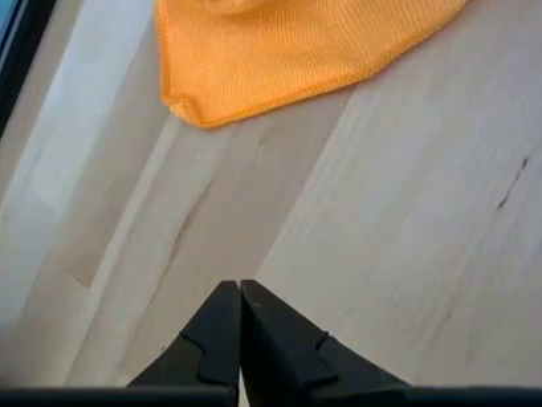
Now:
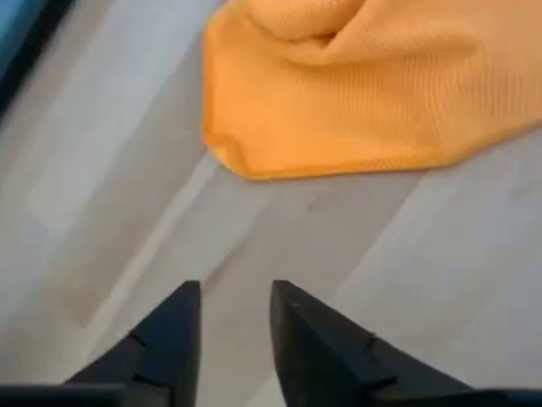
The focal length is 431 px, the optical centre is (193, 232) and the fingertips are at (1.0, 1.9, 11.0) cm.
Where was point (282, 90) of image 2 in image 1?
[219, 43]
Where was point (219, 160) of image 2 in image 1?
[179, 117]
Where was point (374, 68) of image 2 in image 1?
[285, 2]
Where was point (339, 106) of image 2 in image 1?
[266, 44]
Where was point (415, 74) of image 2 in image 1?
out of view
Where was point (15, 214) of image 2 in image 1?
[24, 197]
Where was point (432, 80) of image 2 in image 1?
[336, 0]
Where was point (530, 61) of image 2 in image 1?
out of view
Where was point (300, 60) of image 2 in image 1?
[227, 11]
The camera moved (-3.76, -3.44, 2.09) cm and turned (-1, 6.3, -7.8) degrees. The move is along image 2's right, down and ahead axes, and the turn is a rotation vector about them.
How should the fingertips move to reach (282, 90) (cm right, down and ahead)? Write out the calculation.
In image 1: (219, 43)
Lens distortion: small
Corrected for the turn = (219, 43) rotated by (1, -6.3, 7.8) degrees = (198, 37)
Disparity in x = 198 − 282 = -84 px
Pixels from centre = 198 − 193 = 5 px
Depth = (focal length × move right − pixels from centre × move ahead) / disparity = (431 × (-3.76) − 5 × 2.09) / (-84) = (-1620.56 − 10.45) / (-84) = -1631.01 / (-84) = 19.4 cm
Right of the camera = (x − centre x) × depth / focal length = (282 − 193) × 19.4 / 431 = 4.0 cm
Down from the camera = (y − centre y) × depth / focal length = (90 − 232) × 19.4 / 431 = -6.4 cm
From the fingertips = (right, down, depth) − fingertips = (4.0, -6.4, 19.4) − (1.0, 1.9, 11.0) = (3.0, -8.3, 8.4) cm
Would closing now pinch that exact spot? no
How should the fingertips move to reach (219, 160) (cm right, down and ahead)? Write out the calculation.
In image 1: (179, 117)
Lens distortion: small
Corrected for the turn = (179, 117) rotated by (1, -6.3, 7.8) degrees = (148, 104)
Disparity in x = 148 − 219 = -71 px
Pixels from centre = 148 − 193 = -45 px
Depth = (focal length × move right − pixels from centre × move ahead) / disparity = (431 × (-3.76) − (-45) × 2.09) / (-71) = (-1620.56 − (-94.05)) / (-71) = -1526.51 / (-71) = 21.5 cm
Right of the camera = (x − centre x) × depth / focal length = (219 − 193) × 21.5 / 431 = 1.3 cm
Down from the camera = (y − centre y) × depth / focal length = (160 − 232) × 21.5 / 431 = -3.6 cm
From the fingertips = (right, down, depth) − fingertips = (1.3, -3.6, 21.5) − (1.0, 1.9, 11.0) = (0.3, -5.5, 10.5) cm
Would closing now pinch that exact spot? no
